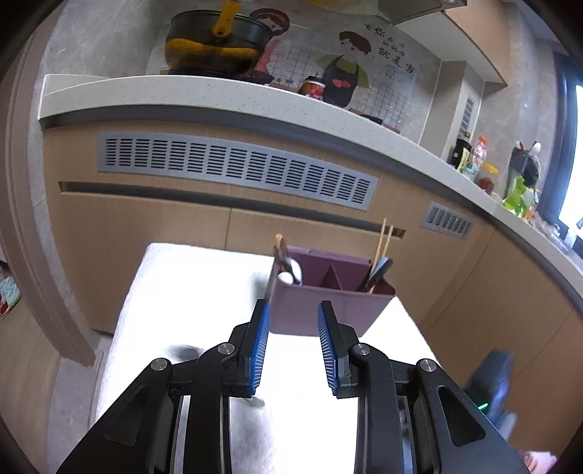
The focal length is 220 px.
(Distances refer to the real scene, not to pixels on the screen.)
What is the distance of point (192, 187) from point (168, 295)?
0.198 m

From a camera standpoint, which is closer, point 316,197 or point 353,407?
point 353,407

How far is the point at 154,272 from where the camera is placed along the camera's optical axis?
1.116 ft

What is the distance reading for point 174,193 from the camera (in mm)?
383

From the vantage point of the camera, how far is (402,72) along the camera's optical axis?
2.459 ft

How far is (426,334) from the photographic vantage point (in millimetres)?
818

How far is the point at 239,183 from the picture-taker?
1.297ft

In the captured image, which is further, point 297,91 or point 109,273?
point 297,91

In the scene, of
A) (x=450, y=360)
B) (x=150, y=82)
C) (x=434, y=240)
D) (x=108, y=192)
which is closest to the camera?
(x=150, y=82)

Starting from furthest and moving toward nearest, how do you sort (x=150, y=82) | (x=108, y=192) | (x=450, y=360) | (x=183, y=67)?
1. (x=450, y=360)
2. (x=183, y=67)
3. (x=108, y=192)
4. (x=150, y=82)

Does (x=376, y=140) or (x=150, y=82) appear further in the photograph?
(x=376, y=140)

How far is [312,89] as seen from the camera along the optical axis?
0.708m

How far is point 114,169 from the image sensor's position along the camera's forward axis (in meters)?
0.314

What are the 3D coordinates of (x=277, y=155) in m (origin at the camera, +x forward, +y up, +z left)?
(0.381, 0.164, 0.027)

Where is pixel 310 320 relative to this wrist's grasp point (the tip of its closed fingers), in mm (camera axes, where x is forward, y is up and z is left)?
(178, -71, -27)

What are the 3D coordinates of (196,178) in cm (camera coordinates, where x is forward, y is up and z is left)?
(37.1, 12.5, 17.5)

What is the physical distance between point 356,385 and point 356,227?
0.478 m

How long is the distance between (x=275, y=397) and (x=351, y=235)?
15.30 inches

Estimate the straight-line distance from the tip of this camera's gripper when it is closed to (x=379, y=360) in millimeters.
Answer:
70

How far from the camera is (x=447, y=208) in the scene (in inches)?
21.03

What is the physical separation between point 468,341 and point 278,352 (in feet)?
2.596

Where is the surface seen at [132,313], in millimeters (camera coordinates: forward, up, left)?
(259, -98, 235)

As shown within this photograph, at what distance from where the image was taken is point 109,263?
1.360 feet

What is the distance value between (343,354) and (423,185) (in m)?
0.543

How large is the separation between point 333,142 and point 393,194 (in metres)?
0.196

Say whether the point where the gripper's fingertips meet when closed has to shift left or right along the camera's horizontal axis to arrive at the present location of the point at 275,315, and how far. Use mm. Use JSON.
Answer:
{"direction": "left", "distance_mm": 23}

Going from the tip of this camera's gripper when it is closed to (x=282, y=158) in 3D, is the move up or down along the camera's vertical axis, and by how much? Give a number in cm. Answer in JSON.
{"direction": "up", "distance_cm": 19.4}
